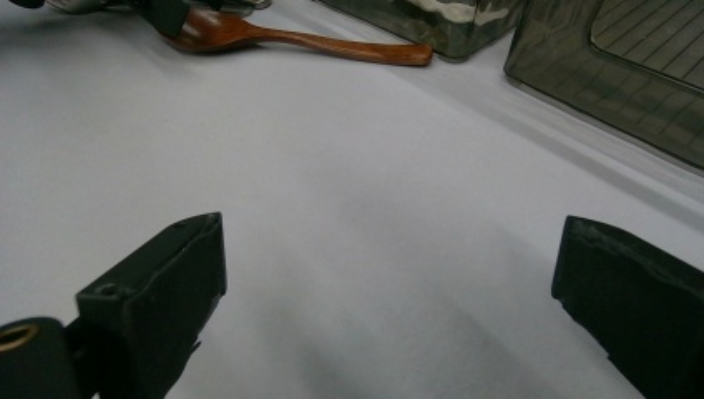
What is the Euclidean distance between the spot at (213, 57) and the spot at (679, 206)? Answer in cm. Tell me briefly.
That's roughly 25.5 centimetres.

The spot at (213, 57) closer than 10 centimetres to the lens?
no

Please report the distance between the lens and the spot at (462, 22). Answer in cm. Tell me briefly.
Roughly 19.5 centimetres from the viewpoint.

